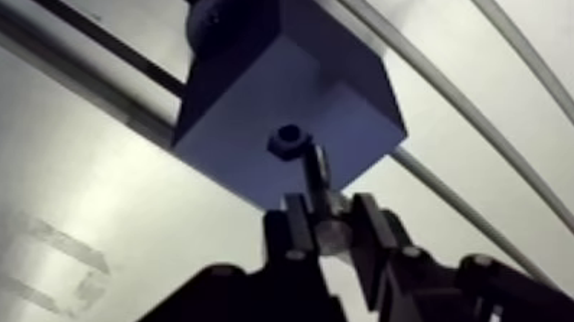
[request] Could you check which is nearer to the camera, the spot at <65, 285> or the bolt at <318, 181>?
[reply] The bolt at <318, 181> is closer.
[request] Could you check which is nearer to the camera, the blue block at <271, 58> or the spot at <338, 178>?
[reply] The blue block at <271, 58> is closer.
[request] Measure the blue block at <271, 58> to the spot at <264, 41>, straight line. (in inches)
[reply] The distance is about 0.4 inches.
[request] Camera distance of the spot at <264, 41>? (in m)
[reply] It's 0.217 metres away.
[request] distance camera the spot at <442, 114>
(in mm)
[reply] About 316 millimetres.
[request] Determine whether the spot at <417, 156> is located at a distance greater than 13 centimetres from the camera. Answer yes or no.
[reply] yes
